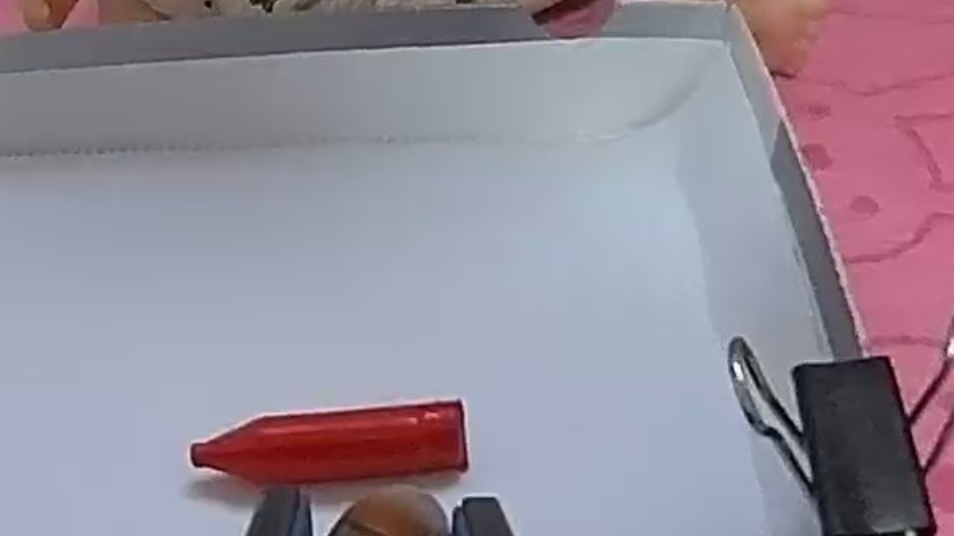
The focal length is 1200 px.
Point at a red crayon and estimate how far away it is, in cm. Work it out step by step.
Location: (352, 445)
Opposite edges: (191, 458), (464, 436)
Span in the image = √((464 - 191)² + (458 - 436)²) = 274 px
Physical span ≈ 4.6 cm
Distance from the camera = focal length × physical span / span in the image = 1200 × 4.6 / 274 = 20.1 cm
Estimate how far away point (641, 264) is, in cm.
23.8
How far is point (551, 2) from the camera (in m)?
0.320
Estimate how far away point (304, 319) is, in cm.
23.6
